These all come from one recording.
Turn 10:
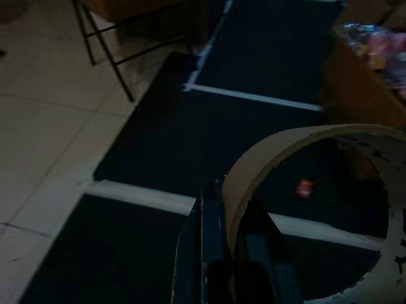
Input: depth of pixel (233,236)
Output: Around 2.6 inches.
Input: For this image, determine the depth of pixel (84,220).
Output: Around 33.8 inches.
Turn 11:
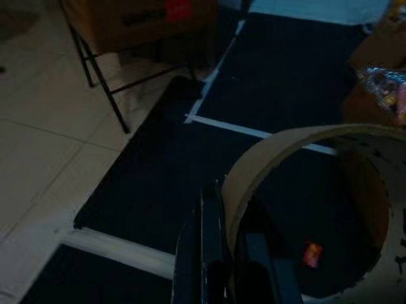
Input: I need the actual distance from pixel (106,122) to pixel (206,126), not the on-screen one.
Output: Around 17.9 inches.
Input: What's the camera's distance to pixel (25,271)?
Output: Around 30.6 inches.
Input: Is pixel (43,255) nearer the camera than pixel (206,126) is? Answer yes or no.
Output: Yes.
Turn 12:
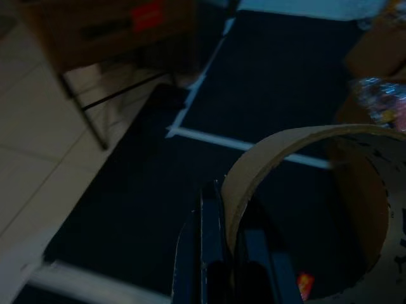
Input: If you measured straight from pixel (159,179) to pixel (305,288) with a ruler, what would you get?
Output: Around 22.1 inches.
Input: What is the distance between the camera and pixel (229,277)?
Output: Around 2.5 inches.
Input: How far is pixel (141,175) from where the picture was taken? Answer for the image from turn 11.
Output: Around 38.5 inches.
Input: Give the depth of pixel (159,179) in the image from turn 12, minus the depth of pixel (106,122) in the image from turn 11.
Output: -9.5 inches.
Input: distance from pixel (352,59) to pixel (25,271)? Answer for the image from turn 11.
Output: Around 63.2 inches.
